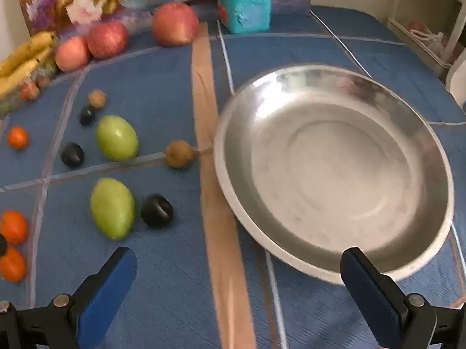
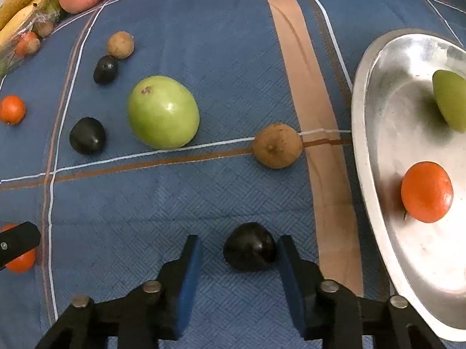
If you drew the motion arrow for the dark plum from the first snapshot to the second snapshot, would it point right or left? right
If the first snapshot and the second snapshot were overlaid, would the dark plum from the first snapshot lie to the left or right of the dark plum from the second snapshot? left
